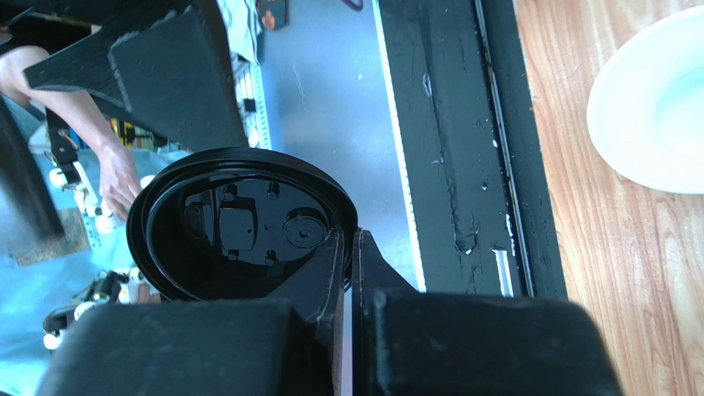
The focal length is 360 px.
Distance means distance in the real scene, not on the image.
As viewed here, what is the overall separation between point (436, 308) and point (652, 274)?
31.5cm

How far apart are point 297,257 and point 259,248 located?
16 mm

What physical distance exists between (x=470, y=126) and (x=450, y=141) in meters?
0.027

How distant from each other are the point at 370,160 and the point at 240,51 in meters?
0.432

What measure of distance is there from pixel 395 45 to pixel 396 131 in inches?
4.03

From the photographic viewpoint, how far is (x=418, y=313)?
33 mm

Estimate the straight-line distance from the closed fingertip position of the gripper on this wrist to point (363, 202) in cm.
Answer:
35.3

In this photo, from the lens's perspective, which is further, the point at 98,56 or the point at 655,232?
the point at 655,232

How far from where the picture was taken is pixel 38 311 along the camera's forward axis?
75.6 centimetres

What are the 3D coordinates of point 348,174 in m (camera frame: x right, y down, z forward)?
(0.001, -0.033, 0.523)

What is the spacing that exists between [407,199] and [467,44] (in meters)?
0.182

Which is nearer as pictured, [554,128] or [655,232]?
[655,232]

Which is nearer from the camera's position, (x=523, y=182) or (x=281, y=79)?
(x=523, y=182)

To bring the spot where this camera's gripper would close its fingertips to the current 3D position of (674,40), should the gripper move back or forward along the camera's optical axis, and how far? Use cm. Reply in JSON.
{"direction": "forward", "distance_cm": 2.8}

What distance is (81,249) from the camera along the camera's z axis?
822 millimetres

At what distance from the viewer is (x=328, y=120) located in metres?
0.549

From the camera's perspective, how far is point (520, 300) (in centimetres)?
3.4

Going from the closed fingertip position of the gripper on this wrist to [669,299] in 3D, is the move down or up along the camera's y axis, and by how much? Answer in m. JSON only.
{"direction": "down", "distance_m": 0.057}

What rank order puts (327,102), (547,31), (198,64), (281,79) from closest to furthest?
(198,64) < (547,31) < (327,102) < (281,79)

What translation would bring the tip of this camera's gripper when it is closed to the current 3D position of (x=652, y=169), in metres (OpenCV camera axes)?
(0.160, -0.031, 0.035)

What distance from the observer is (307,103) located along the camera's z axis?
0.594m

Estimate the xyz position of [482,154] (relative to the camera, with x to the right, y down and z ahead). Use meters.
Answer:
(0.135, -0.043, 0.356)

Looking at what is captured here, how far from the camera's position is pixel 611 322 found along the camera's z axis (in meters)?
0.281

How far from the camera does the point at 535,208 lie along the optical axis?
0.326m

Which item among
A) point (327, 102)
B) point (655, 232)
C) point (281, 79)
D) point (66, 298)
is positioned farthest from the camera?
point (66, 298)

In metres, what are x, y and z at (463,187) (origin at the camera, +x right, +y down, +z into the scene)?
(0.122, -0.010, 0.373)

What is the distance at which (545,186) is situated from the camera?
317mm
